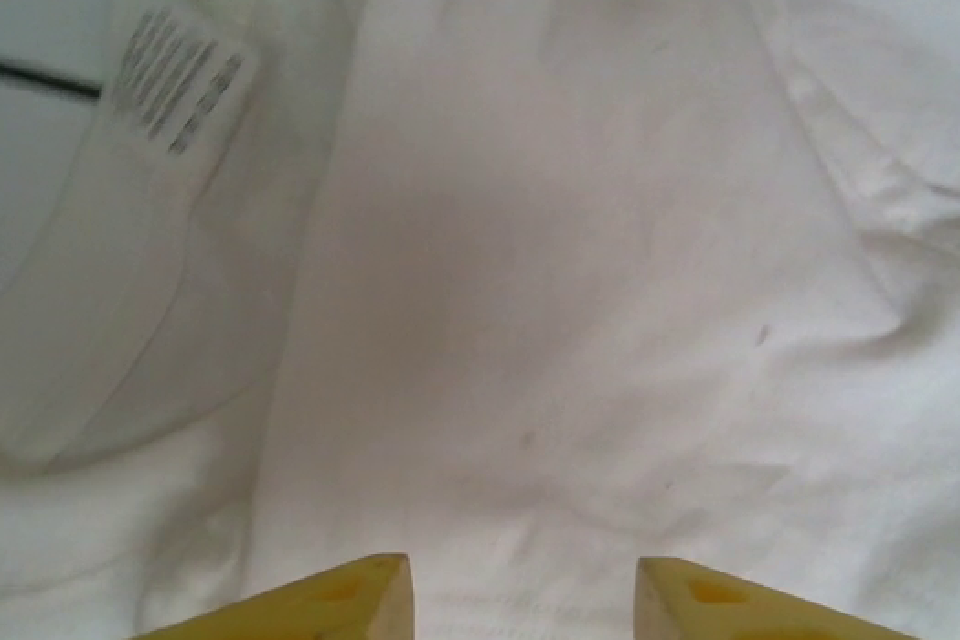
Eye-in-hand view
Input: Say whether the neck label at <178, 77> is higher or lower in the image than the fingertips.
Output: The neck label at <178, 77> is higher in the image.
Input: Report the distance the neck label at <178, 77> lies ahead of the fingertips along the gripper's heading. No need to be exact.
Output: 3 in in the pointing direction.
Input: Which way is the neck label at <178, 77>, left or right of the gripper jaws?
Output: That's left.
